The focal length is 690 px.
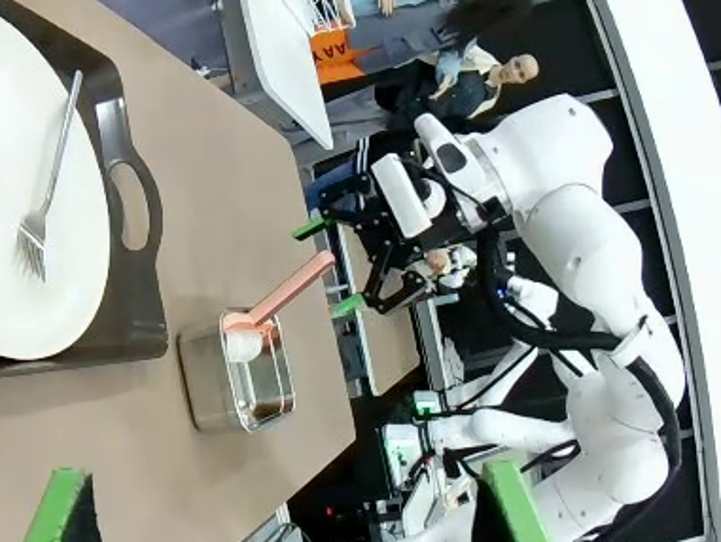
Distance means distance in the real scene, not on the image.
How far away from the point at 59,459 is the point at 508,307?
472 mm

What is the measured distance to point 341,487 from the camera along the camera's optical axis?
2.108 m

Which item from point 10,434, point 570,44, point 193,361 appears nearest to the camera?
point 10,434

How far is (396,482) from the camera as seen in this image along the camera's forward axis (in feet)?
7.123

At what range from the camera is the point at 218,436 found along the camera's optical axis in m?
0.705

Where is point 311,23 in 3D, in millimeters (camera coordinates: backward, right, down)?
(-1854, -127, -698)

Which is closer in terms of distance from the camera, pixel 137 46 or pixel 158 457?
pixel 158 457

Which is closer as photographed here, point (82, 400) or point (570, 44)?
point (82, 400)

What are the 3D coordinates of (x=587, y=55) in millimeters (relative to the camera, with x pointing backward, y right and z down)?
(-4653, 1670, -1545)

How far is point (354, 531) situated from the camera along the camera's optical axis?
2.062m

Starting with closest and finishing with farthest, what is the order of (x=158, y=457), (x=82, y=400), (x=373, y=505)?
(x=82, y=400), (x=158, y=457), (x=373, y=505)

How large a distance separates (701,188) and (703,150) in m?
0.258

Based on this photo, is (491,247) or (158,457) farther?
(491,247)

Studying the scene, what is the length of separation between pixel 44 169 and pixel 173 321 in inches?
9.13

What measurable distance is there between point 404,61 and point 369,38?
0.259 meters

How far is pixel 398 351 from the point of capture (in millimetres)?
2712

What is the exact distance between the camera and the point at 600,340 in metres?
0.688

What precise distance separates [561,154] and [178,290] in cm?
41.6

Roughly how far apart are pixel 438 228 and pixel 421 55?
2663 mm

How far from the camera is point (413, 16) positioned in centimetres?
287.2

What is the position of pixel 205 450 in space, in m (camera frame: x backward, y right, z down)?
(-0.665, -0.155, 0.181)

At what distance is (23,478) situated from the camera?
1.303 feet

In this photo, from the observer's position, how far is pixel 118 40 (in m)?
0.678
